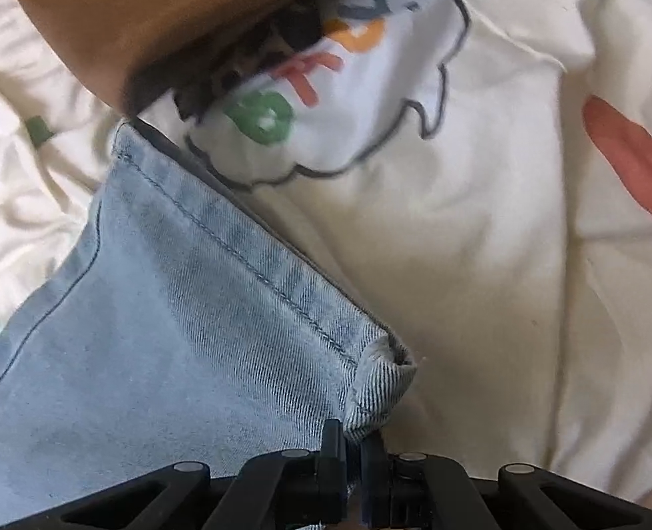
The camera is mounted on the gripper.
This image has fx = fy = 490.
depth from camera for the point at (407,303)
A. 20.5 centimeters
B. 9.4 centimeters
C. 13.9 centimeters
A

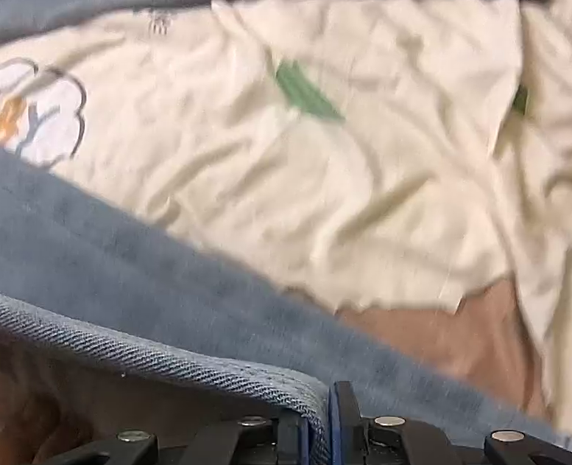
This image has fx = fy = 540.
depth from camera for the point at (264,267)
A. 20.3 centimeters
B. 29.9 centimeters
C. 13.7 centimeters
B

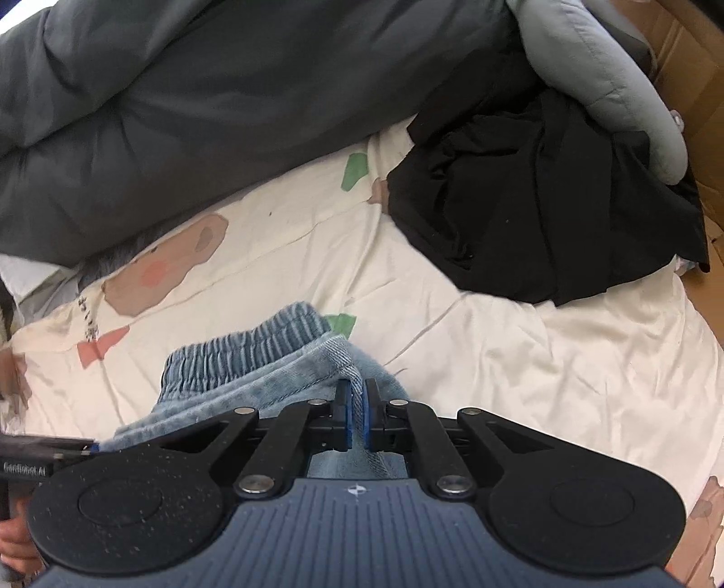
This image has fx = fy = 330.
depth from camera for the point at (471,547)
A. 8.0 centimeters
B. 1.1 centimeters
C. 4.1 centimeters
D. 2.1 centimeters
C

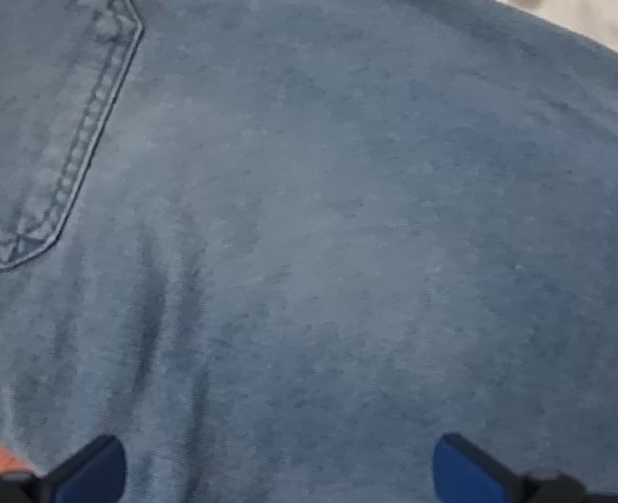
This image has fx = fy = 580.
depth from camera for the point at (125,369)
A. 205.1 centimeters
B. 20.0 centimeters
C. 94.4 centimeters
D. 43.5 centimeters
B

